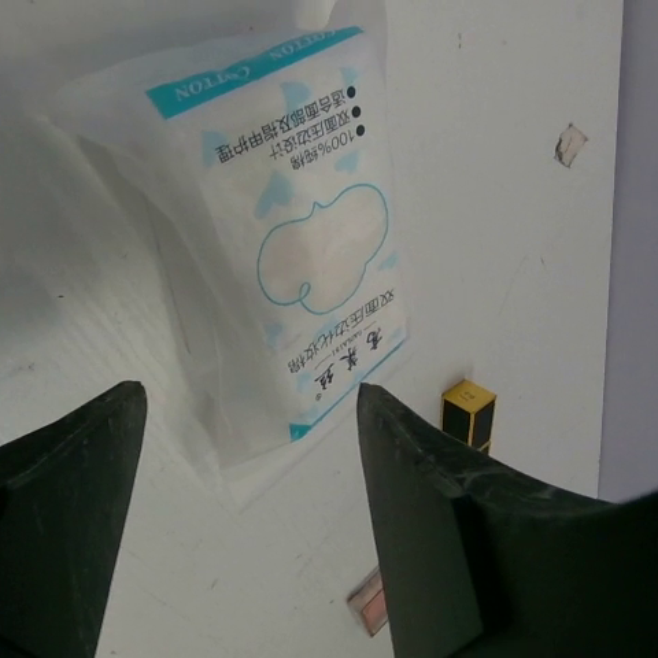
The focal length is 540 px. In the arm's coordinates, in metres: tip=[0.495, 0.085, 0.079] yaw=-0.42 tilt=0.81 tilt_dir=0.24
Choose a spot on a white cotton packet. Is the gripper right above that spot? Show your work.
White cotton packet: pixel (295, 218)
Where the gripper would land: (152, 332)
Error right in the image ≈ 0.024 m
Error up in the image ≈ 0.044 m
Image right, in the arm's axes = (cos(yaw), sin(yaw)) = (cos(-0.42), sin(-0.42)) = (0.913, -0.408)
Image up, in the arm's axes = (-sin(yaw), cos(yaw)) = (0.408, 0.913)
Move = error right × image right + error up × image up = 0.024 × (0.913, -0.408) + 0.044 × (0.408, 0.913) = (0.040, 0.030) m
Target = tip + move = (0.495, 0.085) + (0.040, 0.030) = (0.535, 0.115) m
Distance to move = √(0.040² + 0.030²) = 0.050 m
Lined up (within 0.02 m)? 0.050 ≥ 0.02, so no
